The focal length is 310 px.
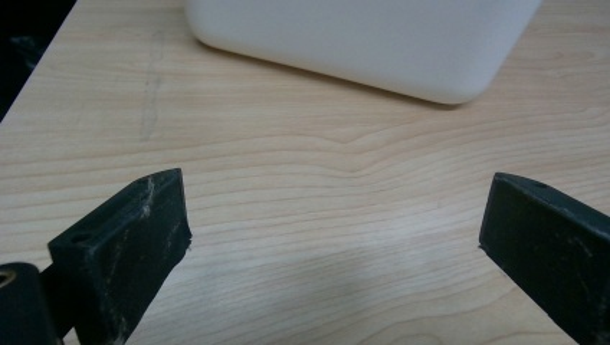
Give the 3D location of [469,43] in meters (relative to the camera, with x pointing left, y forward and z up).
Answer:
(-0.102, 0.193, 0.081)

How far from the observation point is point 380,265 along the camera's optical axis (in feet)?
0.471

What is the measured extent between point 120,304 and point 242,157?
0.124 m

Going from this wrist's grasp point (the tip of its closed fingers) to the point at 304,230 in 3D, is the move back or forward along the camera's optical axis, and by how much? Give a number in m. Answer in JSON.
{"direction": "forward", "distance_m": 0.038}

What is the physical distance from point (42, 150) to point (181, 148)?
2.89 inches

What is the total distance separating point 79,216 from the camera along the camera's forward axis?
0.469ft

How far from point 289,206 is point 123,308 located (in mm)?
102

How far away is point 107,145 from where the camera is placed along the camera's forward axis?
0.582 feet

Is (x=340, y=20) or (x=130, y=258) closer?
(x=130, y=258)

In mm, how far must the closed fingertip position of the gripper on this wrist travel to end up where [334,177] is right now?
65

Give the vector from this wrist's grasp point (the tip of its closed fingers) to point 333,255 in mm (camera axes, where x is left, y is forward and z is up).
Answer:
(-3, 31, -31)

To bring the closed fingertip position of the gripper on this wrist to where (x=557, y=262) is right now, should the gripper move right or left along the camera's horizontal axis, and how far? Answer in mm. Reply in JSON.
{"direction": "right", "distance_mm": 46}

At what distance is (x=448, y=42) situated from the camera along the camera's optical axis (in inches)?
7.70

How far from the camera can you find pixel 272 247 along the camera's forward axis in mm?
144

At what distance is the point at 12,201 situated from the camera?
0.479 feet

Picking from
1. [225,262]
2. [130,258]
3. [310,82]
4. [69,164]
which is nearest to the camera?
[130,258]

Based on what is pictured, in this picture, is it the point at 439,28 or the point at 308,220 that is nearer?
the point at 308,220

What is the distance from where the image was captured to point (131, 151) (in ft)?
0.577

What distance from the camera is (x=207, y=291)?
0.418 feet

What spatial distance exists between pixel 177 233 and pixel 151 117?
0.137 m

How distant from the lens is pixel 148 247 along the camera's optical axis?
2.86 inches

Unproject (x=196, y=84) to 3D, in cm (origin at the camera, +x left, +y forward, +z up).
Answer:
(8.0, 22.8, 6.5)

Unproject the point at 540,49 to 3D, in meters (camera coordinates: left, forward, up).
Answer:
(-0.255, 0.337, 0.134)

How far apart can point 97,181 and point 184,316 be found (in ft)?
0.289

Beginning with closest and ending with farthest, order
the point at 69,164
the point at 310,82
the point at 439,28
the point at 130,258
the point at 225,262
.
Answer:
1. the point at 130,258
2. the point at 225,262
3. the point at 69,164
4. the point at 439,28
5. the point at 310,82

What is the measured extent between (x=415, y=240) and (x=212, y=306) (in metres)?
0.099

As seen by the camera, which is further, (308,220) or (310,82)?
(310,82)
